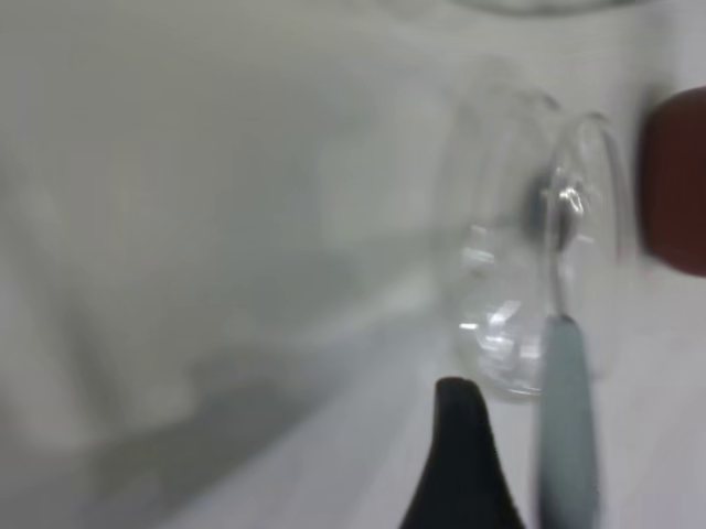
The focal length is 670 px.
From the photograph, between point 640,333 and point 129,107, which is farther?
point 640,333

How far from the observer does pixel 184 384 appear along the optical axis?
0.364 feet

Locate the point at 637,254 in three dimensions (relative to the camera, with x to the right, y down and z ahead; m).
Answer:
(0.136, -0.009, 0.334)

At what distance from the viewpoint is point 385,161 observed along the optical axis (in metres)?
0.154

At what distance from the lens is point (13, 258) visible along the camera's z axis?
0.087 metres

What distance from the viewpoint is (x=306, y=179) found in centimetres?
13.2

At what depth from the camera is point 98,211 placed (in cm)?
9.6

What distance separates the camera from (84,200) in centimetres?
9.4

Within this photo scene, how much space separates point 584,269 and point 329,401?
163 millimetres

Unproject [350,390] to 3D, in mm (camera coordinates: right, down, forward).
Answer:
(-2, 26, 148)

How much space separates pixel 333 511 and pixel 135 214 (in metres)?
0.080

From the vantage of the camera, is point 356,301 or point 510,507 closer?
point 510,507

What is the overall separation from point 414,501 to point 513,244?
5.44 inches

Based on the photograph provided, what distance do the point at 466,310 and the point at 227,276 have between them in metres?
0.091

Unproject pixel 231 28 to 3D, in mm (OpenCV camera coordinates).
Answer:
(-22, -41, 114)

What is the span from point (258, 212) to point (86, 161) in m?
0.034

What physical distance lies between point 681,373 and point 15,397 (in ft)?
1.452

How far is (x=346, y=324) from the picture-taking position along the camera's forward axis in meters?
0.146

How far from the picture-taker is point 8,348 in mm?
87

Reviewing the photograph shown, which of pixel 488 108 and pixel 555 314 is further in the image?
pixel 555 314

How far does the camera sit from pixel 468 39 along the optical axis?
181 millimetres

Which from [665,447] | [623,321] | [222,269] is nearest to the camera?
[222,269]

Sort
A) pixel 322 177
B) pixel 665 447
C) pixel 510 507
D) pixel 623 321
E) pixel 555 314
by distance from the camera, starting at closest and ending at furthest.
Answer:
1. pixel 510 507
2. pixel 322 177
3. pixel 555 314
4. pixel 623 321
5. pixel 665 447
